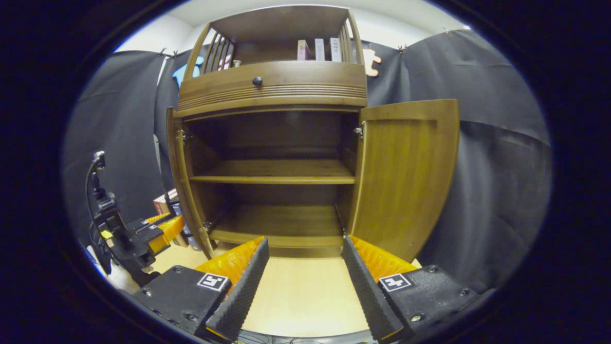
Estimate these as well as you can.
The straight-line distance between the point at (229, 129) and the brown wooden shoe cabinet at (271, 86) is 48 cm.
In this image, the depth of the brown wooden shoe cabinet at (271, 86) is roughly 36 cm.
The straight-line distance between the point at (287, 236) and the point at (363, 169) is 41 cm.
